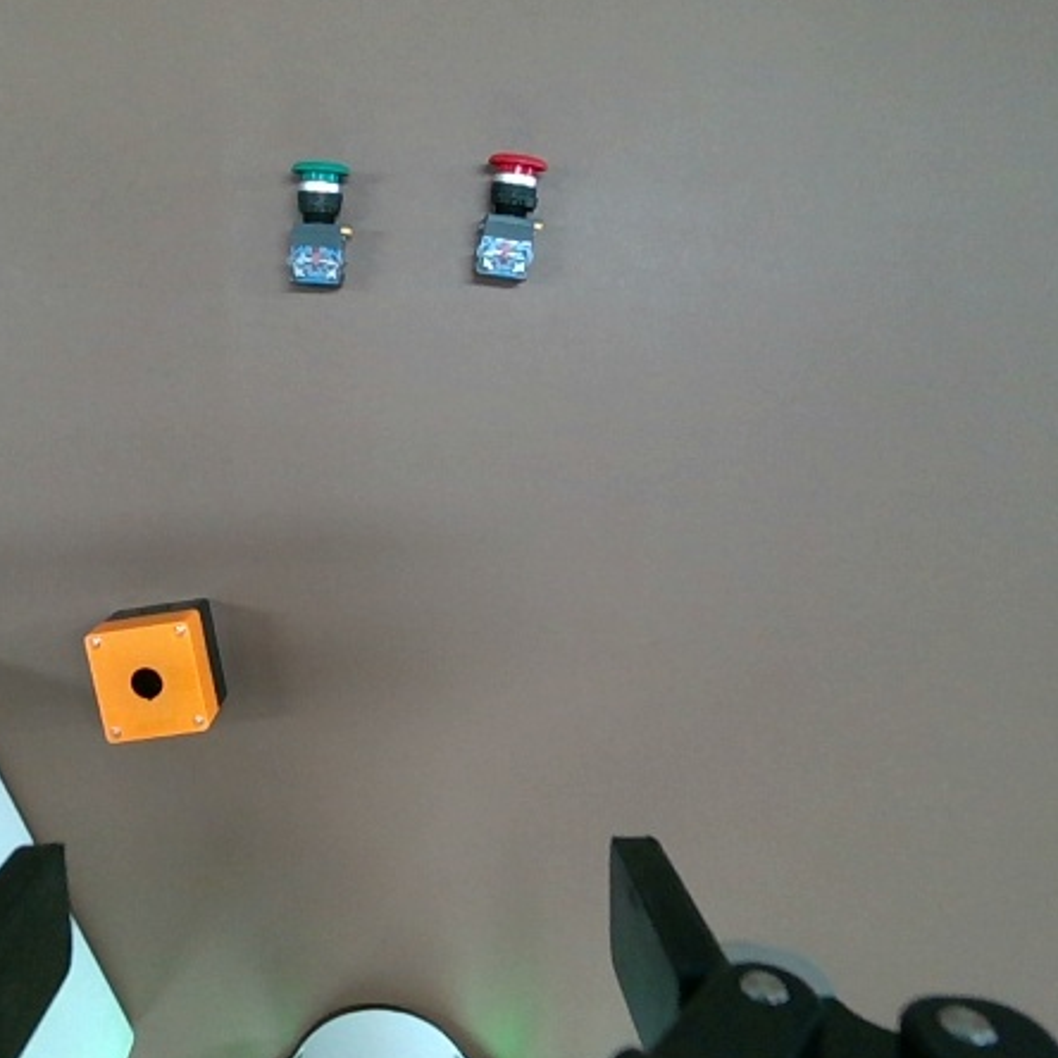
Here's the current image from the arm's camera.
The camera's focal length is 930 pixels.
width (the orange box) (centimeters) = 8.7
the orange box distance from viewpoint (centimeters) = 61.9
